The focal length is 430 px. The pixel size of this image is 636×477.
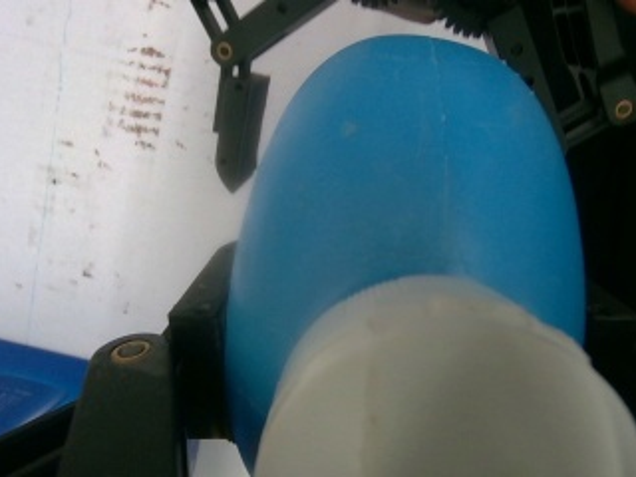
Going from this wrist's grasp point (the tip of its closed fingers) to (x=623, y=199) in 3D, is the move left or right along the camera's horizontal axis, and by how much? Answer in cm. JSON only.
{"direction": "right", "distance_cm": 23.6}

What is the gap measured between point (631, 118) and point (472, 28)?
0.058 m

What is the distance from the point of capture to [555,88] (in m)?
0.132

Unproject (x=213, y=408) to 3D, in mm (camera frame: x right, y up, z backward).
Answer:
(-22, -35, -90)

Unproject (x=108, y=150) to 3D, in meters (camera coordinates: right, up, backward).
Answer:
(-0.159, 0.067, -0.335)

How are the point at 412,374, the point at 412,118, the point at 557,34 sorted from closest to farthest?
the point at 412,374 < the point at 412,118 < the point at 557,34

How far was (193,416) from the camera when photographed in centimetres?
9.0

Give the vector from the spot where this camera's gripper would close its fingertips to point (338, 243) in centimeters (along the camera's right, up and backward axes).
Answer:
(-1.1, 0.7, 3.7)

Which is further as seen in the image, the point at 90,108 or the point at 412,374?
the point at 90,108

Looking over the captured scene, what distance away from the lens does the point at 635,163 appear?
1.110 ft

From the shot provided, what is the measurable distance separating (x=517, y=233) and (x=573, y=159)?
0.367 m

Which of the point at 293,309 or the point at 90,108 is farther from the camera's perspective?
the point at 90,108

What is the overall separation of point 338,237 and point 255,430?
0.132ft

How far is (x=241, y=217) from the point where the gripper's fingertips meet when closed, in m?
0.242

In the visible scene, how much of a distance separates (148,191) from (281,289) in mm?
294

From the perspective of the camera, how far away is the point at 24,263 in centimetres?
35.9

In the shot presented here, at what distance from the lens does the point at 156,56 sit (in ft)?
1.045

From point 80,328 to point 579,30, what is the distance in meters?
0.395

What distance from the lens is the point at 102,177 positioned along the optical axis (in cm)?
34.0

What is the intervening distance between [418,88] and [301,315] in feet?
0.156

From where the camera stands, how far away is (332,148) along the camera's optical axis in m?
0.081

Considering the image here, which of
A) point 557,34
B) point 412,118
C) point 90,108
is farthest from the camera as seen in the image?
point 90,108

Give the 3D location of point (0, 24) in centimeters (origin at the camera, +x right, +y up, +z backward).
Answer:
(-22.7, 15.3, -31.9)

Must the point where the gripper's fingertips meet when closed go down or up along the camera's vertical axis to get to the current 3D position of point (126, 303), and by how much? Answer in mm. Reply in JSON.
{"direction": "down", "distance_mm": 46}

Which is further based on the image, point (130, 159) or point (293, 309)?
point (130, 159)

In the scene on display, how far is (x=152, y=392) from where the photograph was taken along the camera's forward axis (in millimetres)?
72

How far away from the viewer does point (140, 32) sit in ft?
1.035
